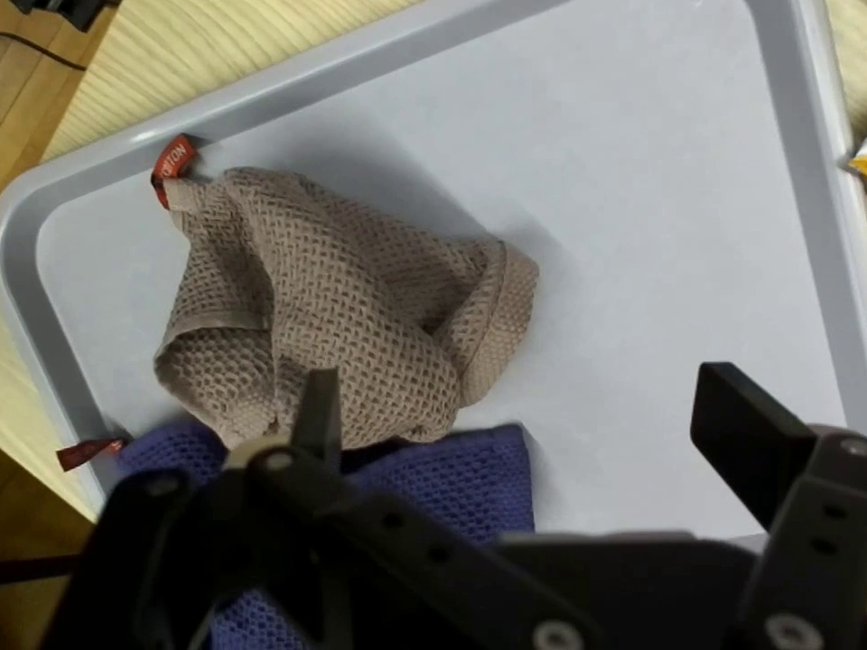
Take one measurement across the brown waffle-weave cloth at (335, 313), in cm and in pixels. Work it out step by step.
True size ≈ 15.6 cm
Opposite edges: (174, 303), (527, 325)
Size in pixels = √((527 - 174)² + (325 - 303)²) = 354 px
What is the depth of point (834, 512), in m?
0.089
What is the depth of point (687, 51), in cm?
27.5
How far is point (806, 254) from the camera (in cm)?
28.5
